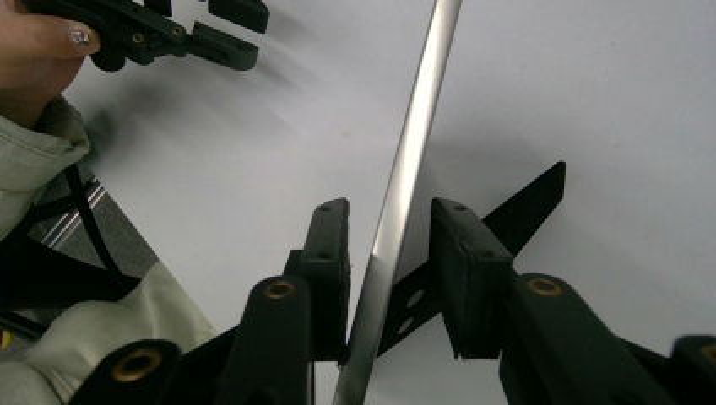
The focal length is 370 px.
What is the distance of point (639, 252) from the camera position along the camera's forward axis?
7.68 inches

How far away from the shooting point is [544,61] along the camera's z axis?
23.2cm

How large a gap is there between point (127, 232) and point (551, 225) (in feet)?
4.319

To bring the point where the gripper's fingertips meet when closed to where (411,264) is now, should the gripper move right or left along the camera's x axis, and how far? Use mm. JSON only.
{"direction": "right", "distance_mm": 25}

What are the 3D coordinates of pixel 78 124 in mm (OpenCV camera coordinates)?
(-244, -69, 319)

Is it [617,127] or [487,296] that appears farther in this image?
[617,127]

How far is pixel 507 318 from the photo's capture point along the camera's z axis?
0.228ft

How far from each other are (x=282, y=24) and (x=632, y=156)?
0.878 feet

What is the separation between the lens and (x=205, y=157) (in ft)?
0.978

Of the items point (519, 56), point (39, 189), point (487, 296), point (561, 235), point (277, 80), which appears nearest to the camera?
point (487, 296)

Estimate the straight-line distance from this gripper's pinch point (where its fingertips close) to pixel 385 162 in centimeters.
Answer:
14.2

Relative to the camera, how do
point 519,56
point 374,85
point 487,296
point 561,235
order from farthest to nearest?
point 374,85, point 519,56, point 561,235, point 487,296

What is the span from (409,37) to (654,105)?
0.515 feet

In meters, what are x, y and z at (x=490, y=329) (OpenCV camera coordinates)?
(0.027, 0.026, 0.074)

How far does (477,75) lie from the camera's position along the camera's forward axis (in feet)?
0.799

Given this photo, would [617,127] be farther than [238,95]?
No

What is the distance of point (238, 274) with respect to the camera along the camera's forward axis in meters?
0.266

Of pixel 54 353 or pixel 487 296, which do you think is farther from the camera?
pixel 54 353

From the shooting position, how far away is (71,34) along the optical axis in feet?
0.680

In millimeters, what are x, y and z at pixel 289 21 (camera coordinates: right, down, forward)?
(-56, -150, 302)

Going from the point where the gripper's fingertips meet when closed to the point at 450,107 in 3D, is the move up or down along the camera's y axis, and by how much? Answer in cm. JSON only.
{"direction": "up", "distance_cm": 7.0}

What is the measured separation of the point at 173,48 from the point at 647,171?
0.289m

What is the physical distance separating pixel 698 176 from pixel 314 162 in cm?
22.5

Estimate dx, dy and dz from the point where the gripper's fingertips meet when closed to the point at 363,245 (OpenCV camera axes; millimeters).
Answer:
(-5, 22, 129)

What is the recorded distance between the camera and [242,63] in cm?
24.3

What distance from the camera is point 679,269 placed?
18.8 centimetres

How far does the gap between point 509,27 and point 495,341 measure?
23.4 centimetres
